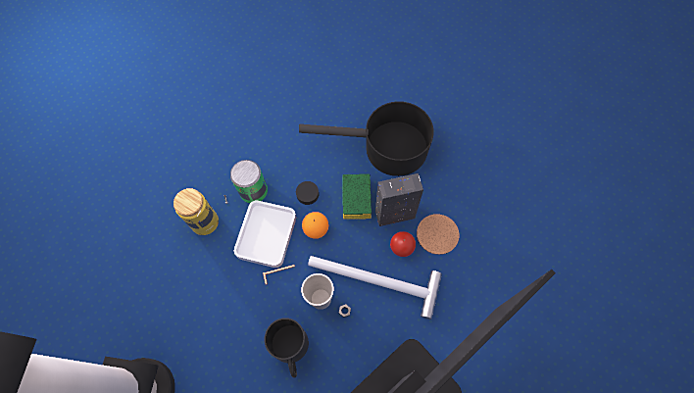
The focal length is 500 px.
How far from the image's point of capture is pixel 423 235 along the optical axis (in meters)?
1.24

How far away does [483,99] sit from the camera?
1.40 meters

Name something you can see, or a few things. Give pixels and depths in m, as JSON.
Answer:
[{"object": "box", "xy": [398, 199], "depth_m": 1.116}, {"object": "hammer", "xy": [387, 282], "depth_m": 1.178}, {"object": "monitor", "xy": [417, 357], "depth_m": 1.126}, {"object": "cap", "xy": [307, 192], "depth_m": 1.278}]

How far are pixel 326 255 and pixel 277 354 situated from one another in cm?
25.8

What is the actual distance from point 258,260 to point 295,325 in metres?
0.18

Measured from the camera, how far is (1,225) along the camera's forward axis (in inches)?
50.40

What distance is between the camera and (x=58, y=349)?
115.8cm

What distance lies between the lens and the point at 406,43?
1.48 m

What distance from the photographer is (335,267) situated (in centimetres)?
119.5

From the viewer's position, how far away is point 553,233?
4.079 ft

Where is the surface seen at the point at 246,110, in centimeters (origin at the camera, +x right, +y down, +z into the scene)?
(-28.0, -24.1, 140.0)

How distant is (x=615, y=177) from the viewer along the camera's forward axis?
4.260ft

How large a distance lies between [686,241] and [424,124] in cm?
69.8

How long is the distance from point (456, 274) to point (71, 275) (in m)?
0.94

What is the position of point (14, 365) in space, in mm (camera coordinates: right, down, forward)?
(-372, 189, 556)
